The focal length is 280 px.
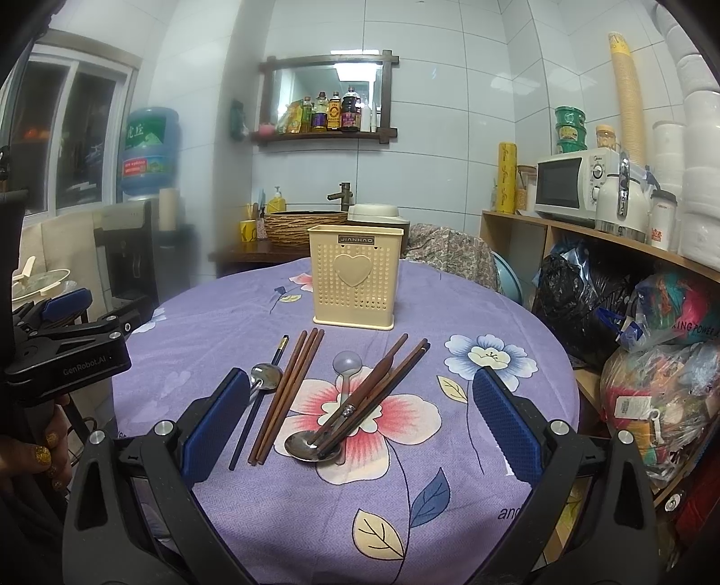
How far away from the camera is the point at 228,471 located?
0.570 ft

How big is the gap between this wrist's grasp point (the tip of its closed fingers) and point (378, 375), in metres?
0.183

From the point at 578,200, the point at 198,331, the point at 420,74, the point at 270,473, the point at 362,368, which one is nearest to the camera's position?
the point at 270,473

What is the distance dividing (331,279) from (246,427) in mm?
254

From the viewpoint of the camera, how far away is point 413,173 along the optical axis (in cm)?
133.2

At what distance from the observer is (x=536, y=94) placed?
910 millimetres

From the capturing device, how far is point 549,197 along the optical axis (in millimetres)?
868

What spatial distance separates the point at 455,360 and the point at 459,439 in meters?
0.144

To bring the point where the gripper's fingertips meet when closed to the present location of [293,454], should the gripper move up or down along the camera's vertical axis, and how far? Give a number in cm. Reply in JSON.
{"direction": "down", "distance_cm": 9.4}

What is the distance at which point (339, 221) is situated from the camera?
1.077 m

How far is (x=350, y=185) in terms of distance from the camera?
1.296 metres

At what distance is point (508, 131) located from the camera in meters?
1.211

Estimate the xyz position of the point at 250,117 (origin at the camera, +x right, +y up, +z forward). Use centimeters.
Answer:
(-59.1, 93.2, 119.5)

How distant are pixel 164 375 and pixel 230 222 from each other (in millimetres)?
1090

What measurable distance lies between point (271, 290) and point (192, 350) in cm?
26.0

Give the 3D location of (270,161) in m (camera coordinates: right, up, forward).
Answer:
(-0.488, 0.699, 1.335)

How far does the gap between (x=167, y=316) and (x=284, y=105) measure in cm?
134.5

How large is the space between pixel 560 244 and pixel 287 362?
35.84 inches

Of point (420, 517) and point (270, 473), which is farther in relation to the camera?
point (270, 473)

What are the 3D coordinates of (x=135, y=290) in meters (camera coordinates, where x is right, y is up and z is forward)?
(-0.950, -0.002, 0.883)

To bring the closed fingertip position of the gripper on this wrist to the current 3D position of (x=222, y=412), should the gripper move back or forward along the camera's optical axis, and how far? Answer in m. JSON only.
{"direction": "back", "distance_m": 0.047}

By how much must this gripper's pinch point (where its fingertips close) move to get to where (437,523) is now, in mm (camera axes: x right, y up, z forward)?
(54, -129, 10)

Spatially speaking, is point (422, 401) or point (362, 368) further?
point (362, 368)

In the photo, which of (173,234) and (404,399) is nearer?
(404,399)

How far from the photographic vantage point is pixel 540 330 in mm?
426

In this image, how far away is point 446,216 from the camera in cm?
139.5

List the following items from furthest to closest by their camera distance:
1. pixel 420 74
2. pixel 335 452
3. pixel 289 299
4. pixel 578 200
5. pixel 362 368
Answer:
1. pixel 420 74
2. pixel 578 200
3. pixel 289 299
4. pixel 362 368
5. pixel 335 452
